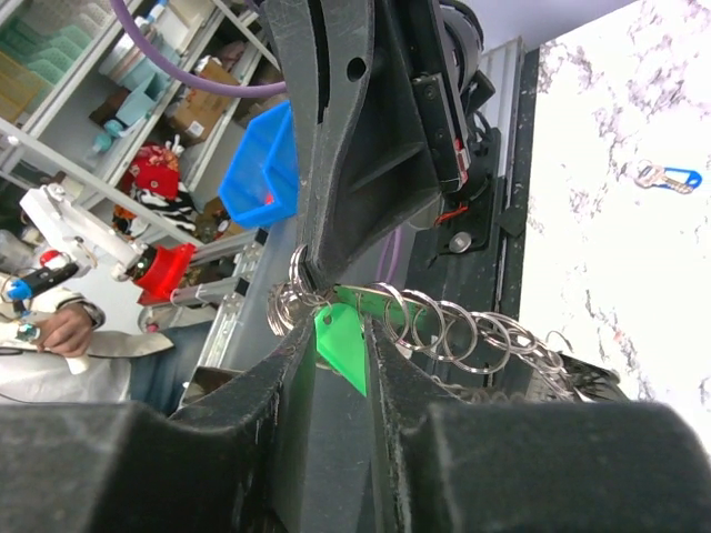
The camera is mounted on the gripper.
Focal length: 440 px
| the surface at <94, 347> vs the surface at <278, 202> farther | The surface at <94, 347>. |
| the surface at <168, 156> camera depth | 201.7 centimetres. |
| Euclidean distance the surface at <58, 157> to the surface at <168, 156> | 43.2 centimetres. |
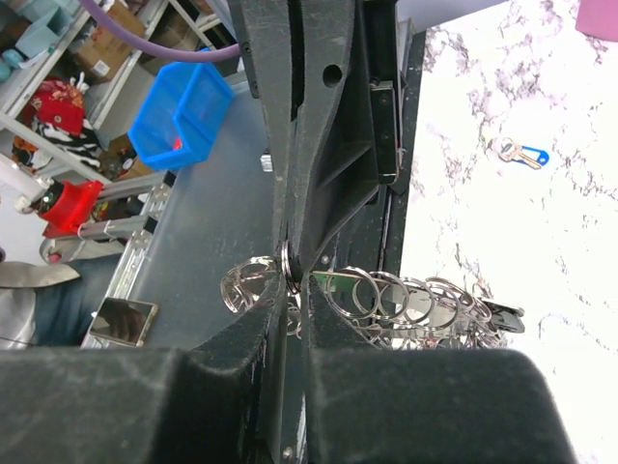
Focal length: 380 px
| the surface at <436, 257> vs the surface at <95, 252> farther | The surface at <95, 252>. |
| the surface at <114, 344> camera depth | 67.8 centimetres. |
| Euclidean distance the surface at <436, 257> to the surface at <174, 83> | 75.4 centimetres. |
